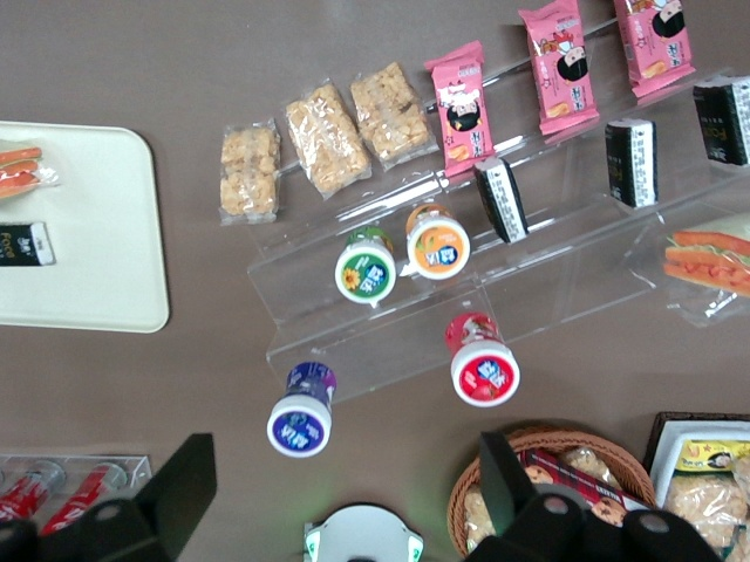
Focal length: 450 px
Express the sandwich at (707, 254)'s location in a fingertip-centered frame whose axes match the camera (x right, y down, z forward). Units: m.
[0.284, -0.076, 0.220]
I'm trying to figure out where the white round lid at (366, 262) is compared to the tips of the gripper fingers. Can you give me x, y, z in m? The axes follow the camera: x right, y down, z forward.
[-0.003, -0.070, 0.247]
